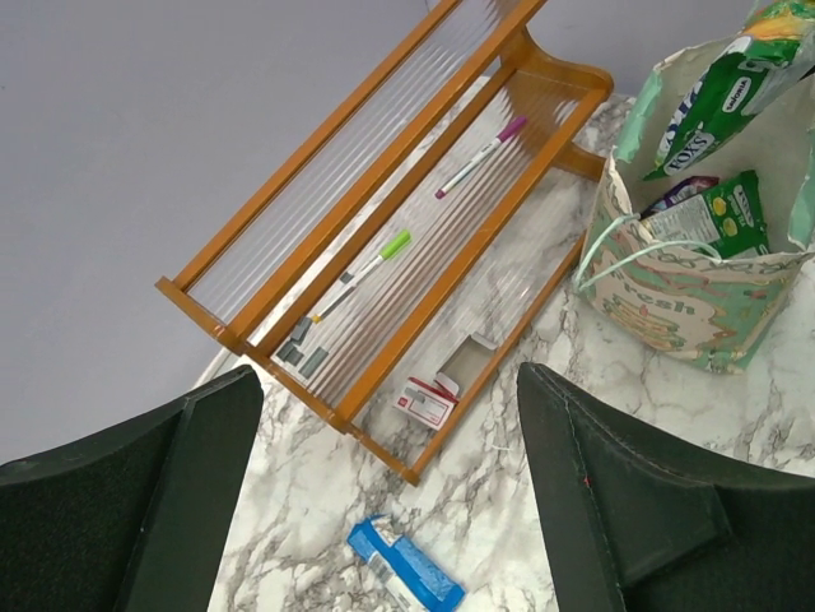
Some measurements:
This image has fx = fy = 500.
Question: Estimate the straight-line distance from the gripper tips to the blue bar wrapper at <409, 574>.
Answer: 0.441 metres

Question: Lateral offset direction of the bag at <703, 309> relative to the TCP: left or right?
Answer: right

Question: What's the z-distance of the bag at <703, 309> from the camera?
Answer: 0.429 metres

Question: On which side, left or right, of the fingers is the teal packet at <771, 56>?
Answer: right

Question: From the fingertips, how far forward (along the gripper axis) is the teal packet at <771, 56>?
Answer: 0.208 metres

